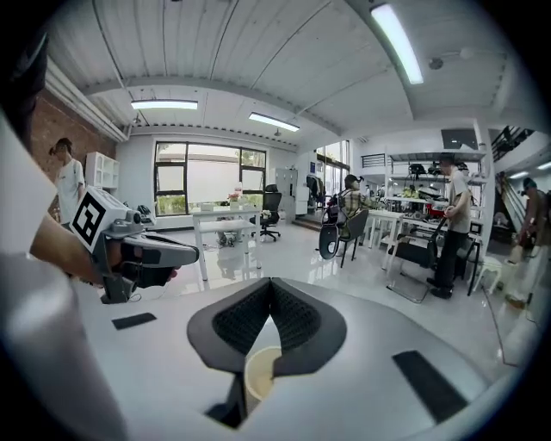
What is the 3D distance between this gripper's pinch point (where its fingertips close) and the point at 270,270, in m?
1.673

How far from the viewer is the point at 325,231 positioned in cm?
166.2

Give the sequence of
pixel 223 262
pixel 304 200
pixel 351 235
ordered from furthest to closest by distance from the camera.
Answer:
pixel 304 200 > pixel 223 262 > pixel 351 235

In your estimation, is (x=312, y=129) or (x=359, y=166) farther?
(x=359, y=166)

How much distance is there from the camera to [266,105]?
2.294 meters

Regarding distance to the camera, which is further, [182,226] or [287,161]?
[287,161]

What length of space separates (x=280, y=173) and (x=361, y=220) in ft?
10.295

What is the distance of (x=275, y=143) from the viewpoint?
4236 millimetres

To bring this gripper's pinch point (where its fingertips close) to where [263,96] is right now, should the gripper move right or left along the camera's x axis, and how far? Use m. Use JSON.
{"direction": "left", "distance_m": 0.163}

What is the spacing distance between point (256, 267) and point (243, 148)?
3.951m

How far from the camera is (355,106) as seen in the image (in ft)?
6.384

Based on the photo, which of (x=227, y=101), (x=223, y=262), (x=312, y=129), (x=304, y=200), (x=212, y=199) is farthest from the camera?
(x=304, y=200)

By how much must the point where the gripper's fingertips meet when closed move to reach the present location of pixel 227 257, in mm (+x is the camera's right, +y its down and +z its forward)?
(-698, 603, 1839)

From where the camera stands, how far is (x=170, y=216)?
3.244 meters

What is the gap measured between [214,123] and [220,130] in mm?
377

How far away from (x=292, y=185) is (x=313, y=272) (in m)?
3.392

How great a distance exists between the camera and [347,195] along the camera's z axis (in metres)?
1.551

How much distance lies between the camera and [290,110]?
7.351ft

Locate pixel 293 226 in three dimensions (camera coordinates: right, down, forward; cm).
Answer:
(65.9, 35.1, 403.3)

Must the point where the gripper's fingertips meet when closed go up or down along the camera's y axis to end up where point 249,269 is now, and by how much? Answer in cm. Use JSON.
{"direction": "down", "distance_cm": 66.1}

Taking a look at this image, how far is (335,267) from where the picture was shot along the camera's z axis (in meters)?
1.646

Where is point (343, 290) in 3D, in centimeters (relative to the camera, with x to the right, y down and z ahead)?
(75.3, 79.7, 116.6)

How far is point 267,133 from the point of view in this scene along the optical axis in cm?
374.2

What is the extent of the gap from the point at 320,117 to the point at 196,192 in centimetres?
403.0

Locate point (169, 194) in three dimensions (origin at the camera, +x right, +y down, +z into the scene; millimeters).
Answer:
(-3036, -636, 3213)

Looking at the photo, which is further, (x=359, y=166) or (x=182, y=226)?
(x=359, y=166)

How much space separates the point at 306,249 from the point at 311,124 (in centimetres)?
315.2
